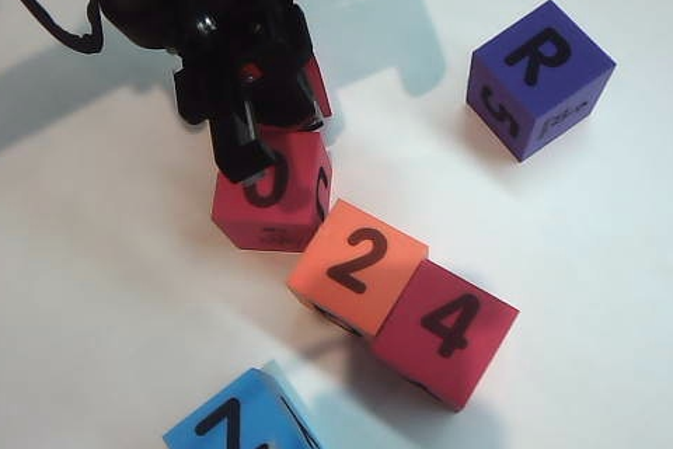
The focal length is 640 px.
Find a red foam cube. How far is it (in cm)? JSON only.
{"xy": [443, 331], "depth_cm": 28.8}
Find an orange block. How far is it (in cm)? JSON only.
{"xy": [356, 267], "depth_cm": 30.0}
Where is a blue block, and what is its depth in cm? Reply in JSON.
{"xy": [219, 444], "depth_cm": 28.3}
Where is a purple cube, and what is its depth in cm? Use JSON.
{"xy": [540, 75], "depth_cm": 32.0}
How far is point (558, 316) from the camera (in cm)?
33.5
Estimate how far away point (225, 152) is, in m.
0.212
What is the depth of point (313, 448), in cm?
29.1
